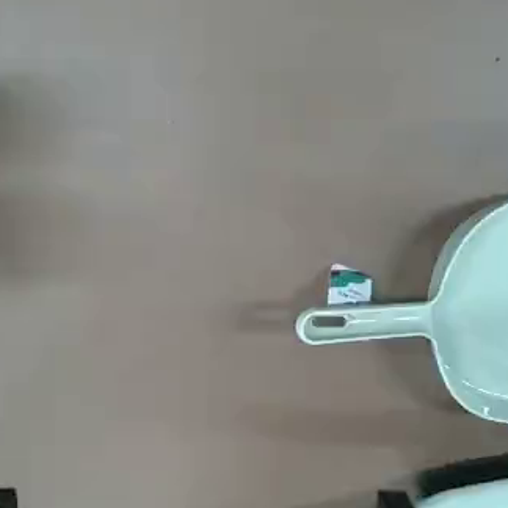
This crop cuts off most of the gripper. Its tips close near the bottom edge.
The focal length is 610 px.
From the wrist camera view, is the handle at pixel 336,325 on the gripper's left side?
No.
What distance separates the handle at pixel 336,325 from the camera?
Approximately 55.7 centimeters.
